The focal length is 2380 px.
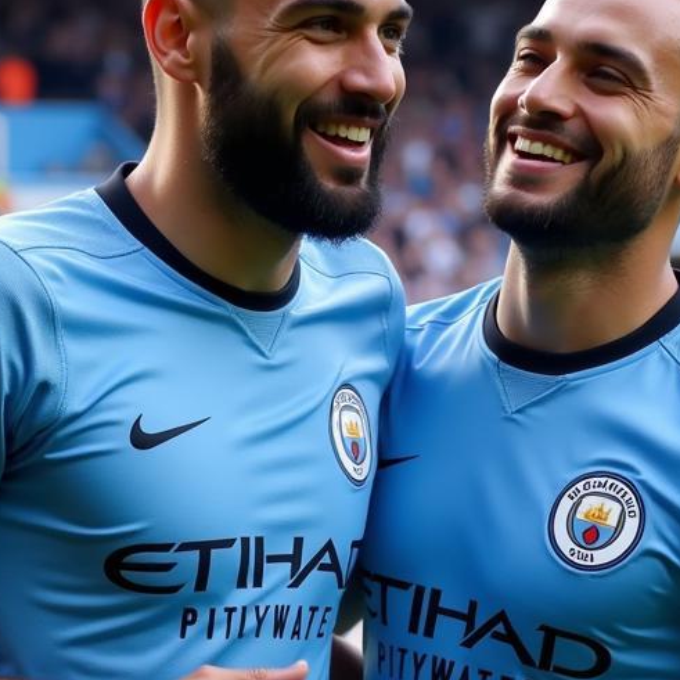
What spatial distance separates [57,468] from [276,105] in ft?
2.16

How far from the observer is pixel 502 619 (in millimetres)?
3741

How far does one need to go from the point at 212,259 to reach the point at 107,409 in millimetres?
352

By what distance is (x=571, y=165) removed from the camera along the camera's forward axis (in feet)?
12.8

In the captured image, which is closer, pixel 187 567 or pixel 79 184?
pixel 187 567

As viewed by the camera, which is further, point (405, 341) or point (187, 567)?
point (405, 341)

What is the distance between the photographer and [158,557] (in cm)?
341

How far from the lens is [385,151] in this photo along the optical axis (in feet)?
12.4

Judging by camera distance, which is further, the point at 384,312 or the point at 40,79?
the point at 40,79

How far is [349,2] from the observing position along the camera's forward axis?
3.61 meters

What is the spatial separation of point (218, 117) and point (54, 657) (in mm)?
871

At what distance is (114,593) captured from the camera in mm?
3406

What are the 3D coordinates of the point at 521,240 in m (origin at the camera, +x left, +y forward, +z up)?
(-0.30, 3.90, 0.16)

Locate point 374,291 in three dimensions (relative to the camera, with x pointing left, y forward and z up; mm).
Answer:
(-59, 4060, 82)

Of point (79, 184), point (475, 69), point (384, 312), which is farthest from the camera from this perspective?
point (475, 69)

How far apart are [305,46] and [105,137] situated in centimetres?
2787

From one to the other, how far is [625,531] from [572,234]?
0.51m

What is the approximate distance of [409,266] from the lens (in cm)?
3004

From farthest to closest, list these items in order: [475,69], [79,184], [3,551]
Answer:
[475,69]
[79,184]
[3,551]

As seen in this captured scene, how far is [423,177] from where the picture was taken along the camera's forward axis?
106ft

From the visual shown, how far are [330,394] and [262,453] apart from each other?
23 centimetres

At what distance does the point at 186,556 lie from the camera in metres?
3.42

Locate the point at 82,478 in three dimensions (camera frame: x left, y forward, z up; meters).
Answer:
(0.37, 3.40, -0.20)
